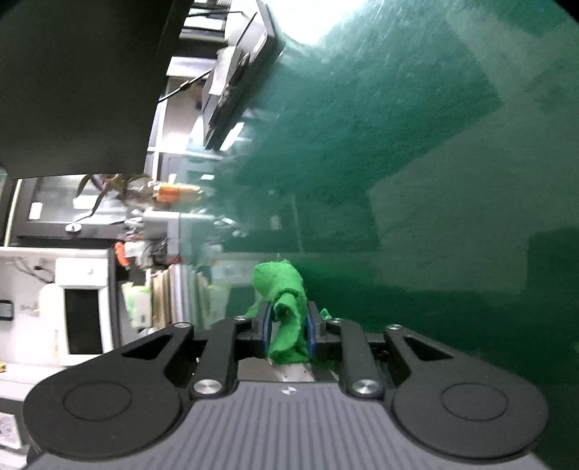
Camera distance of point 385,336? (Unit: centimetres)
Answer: 8.4 centimetres
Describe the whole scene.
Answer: The view is tilted, with a glossy dark green surface filling much of the right side and reflecting light. A cluttered area with cables, white equipment and other items lies on the left. At the bottom, a dark gripper has crumpled green material between its jaws.
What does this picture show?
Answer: A dark gripper holds a crumpled piece of bright green material above a glossy dark green surface.
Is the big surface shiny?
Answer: Yes, it reflects light.
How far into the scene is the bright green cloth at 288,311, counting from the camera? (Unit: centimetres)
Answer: 12.5 centimetres
